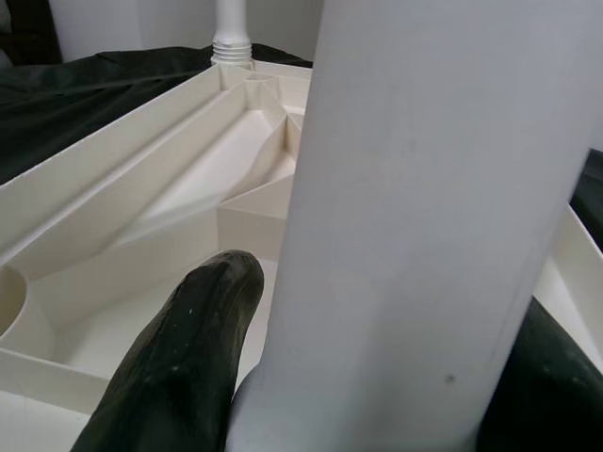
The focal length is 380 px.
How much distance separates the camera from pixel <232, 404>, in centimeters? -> Estimated at 6.7 cm.
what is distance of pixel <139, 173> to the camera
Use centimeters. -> About 28.2 cm.
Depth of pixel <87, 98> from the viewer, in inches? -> Its depth is about 17.9 in.
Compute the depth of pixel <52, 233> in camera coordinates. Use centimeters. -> I'd say 20.6 cm.
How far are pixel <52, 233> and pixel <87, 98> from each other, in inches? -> The distance is about 12.5 in.
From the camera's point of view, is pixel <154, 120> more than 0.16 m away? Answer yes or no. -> Yes
